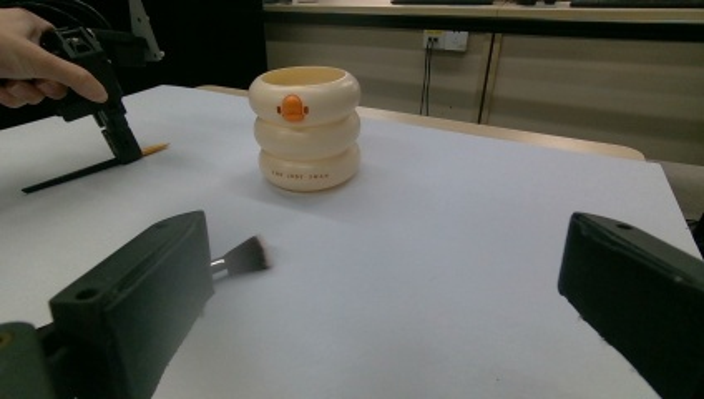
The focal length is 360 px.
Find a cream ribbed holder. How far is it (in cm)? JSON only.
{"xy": [304, 97], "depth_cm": 29.4}
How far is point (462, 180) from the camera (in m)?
0.363
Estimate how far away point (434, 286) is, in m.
0.239
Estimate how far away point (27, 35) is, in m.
0.315
